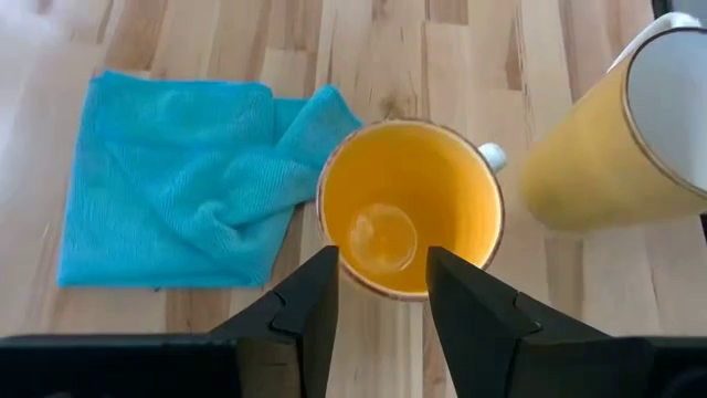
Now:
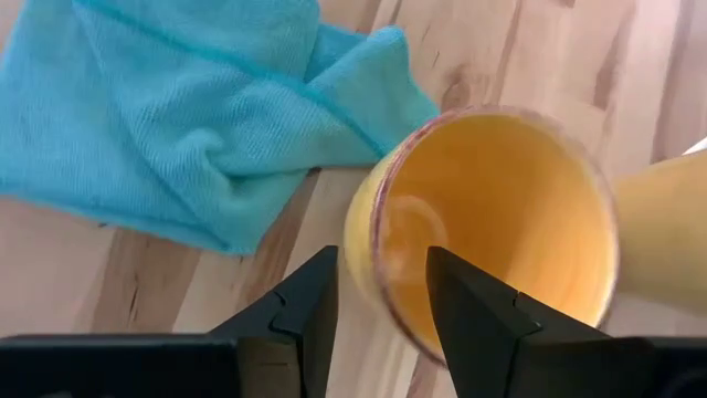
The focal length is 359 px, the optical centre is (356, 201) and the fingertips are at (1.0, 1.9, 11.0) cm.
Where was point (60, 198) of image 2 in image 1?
[123, 277]
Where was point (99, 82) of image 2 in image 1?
[133, 188]
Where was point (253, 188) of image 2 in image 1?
[255, 230]
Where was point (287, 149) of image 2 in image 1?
[272, 195]
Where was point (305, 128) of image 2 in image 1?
[280, 177]
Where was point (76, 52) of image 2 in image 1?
[114, 173]
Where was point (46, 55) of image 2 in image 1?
[95, 182]
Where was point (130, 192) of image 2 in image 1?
[170, 259]
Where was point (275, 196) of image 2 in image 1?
[274, 232]
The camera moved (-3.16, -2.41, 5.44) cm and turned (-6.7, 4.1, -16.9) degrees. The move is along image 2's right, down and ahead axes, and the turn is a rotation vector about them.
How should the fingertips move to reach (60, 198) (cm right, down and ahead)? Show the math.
Match in image 1: (123, 277)
Lens distortion: small
Without the rotation = (123, 277) rotated by (6.7, -4.1, 16.9) degrees = (80, 160)
Parallax in y = 160 - 198 = -38 px
Pixels from centre = 160 - 201 = -41 px
Depth = (focal length × move down - pixels from centre × move ahead) / parallax = (359 × (-2.41) - (-41) × 5.44) / (-38) = (-865.19 - (-223.04)) / (-38) = -642.15 / (-38) = 16.9 cm
Right of the camera ≈ -14.1 cm
Down from the camera ≈ -0.2 cm
Offset = (right, down, depth) - fingertips = (-14.1, -0.2, 16.9) - (1.0, 1.9, 11.0) = (-15.1, -2.1, 5.9) cm
Is that point where the fingertips would close? no
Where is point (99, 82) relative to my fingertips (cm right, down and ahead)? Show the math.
Match in image 1: (133, 188)
Lens distortion: small, but the parallax is too slight for a reliable depth
Depth by eye ≈ 17.3 cm
Right of the camera = (x - centre x) × depth / focal length = (99 - 356) × 17.3 / 359 = -12.4 cm
Down from the camera = (y - centre y) × depth / focal length = (82 - 201) × 17.3 / 359 = -5.7 cm
Offset = (right, down, depth) - fingertips = (-12.4, -5.7, 17.3) - (1.0, 1.9, 11.0) = (-13.4, -7.6, 6.3) cm
Is that point where the fingertips would close? no
